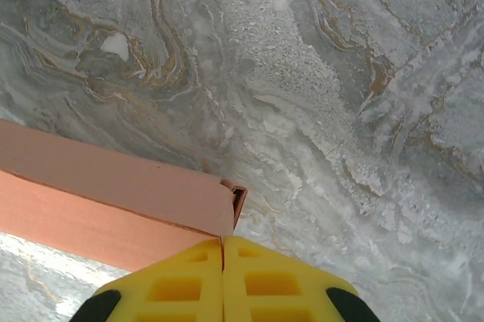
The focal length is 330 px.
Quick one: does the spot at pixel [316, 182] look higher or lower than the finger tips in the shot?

higher

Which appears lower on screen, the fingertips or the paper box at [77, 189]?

the fingertips

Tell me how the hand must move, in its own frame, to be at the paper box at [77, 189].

left 0.046 m, up 0.011 m, forward 0.016 m

